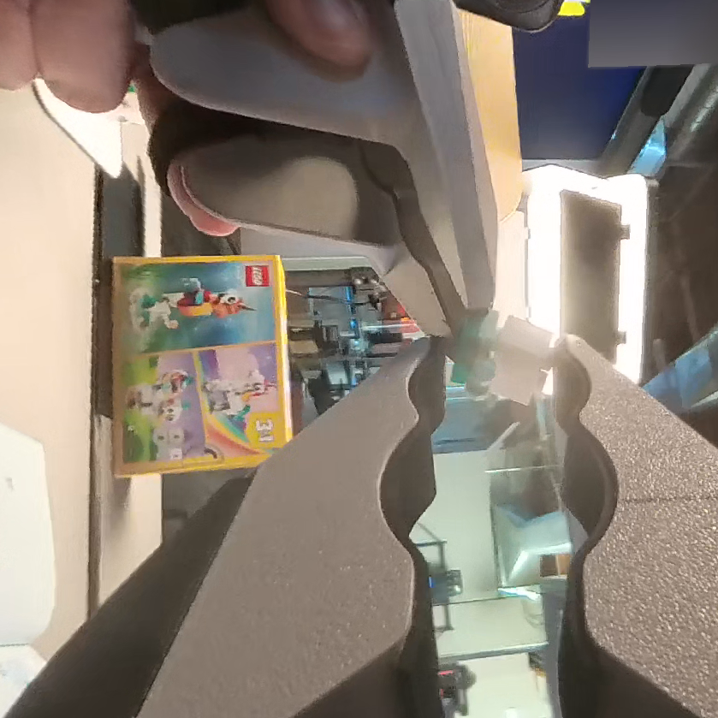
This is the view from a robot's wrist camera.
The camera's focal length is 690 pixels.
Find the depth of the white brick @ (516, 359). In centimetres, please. 12.9 cm
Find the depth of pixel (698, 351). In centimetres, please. 353.8 cm
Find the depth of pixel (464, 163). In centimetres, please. 13.9 cm
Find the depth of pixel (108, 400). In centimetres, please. 64.0 cm
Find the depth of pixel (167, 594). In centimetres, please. 8.3 cm
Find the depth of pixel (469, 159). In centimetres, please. 13.9 cm
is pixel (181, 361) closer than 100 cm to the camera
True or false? true
